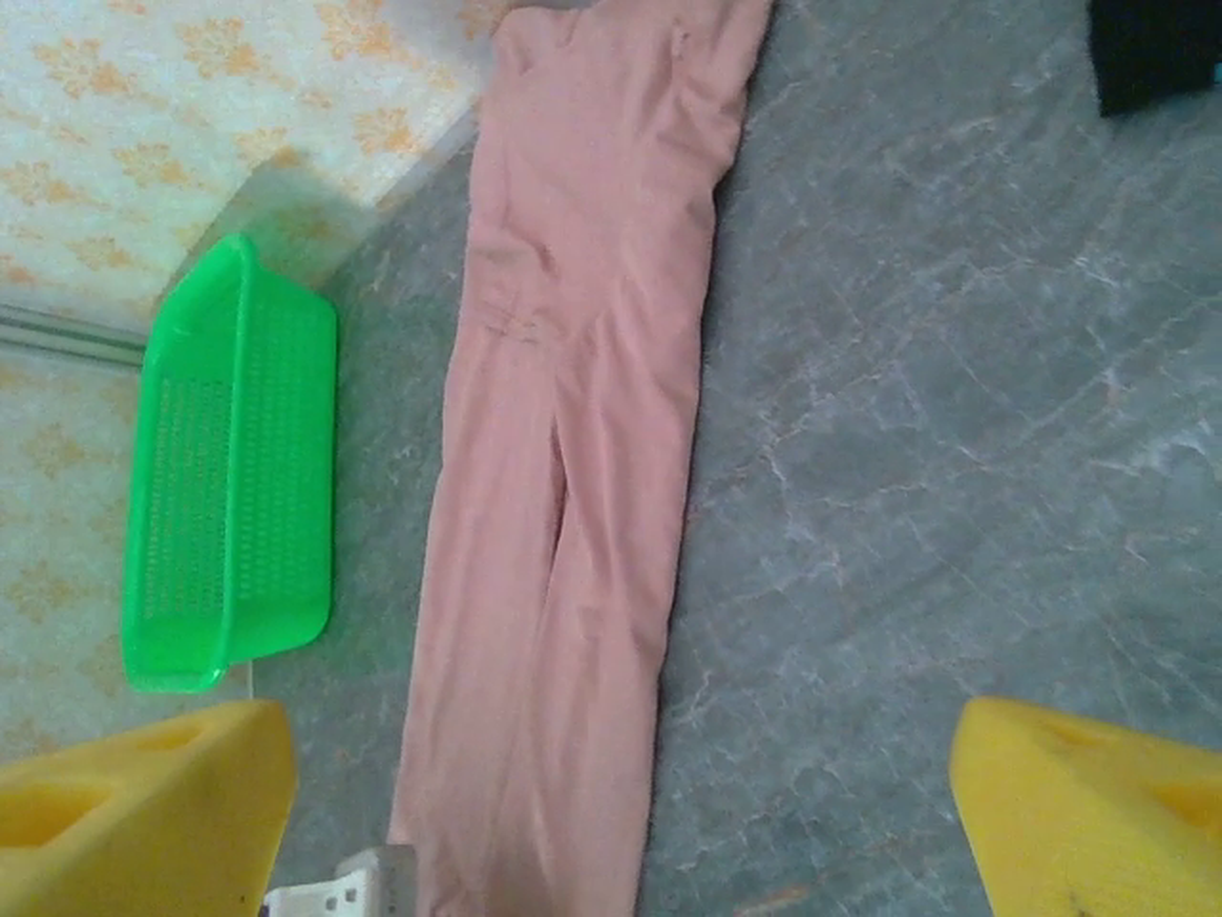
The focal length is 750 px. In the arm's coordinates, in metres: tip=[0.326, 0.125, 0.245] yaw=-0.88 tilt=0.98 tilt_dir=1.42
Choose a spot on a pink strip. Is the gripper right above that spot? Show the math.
Pink strip: at (575, 440)
Going straight down, the gripper lands at: (1090, 656)
Gap right in the picture: about -0.236 m
Gap up in the picture: about 0.111 m
Picture right, in the arm's axes = (cos(yaw), sin(yaw)) = (cos(-0.88), sin(-0.88)) = (0.637, -0.771)
Picture up, in the arm's axes = (-sin(yaw), cos(yaw)) = (0.771, 0.637)
Move = gap right * picture right + gap up * picture up = -0.236 * (0.637, -0.771) + 0.111 * (0.771, 0.637) = (-0.065, 0.253) m
New position = tip + move = (0.326, 0.125) + (-0.065, 0.253) = (0.261, 0.378) m
Distance to move = sqrt((-0.065)^2 + 0.253^2) = 0.261 m
Lined up (within 0.02 m)? 0.261 >= 0.02, so no
